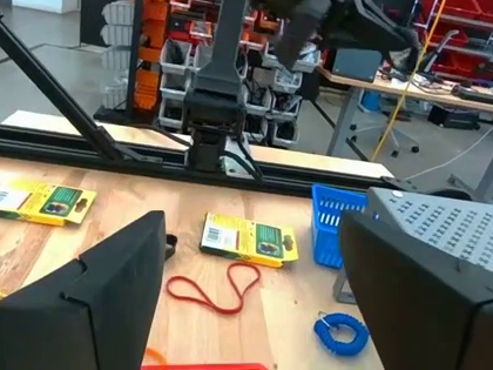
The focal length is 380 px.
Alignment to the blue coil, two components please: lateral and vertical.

4.2 in to the right and 8.9 in down

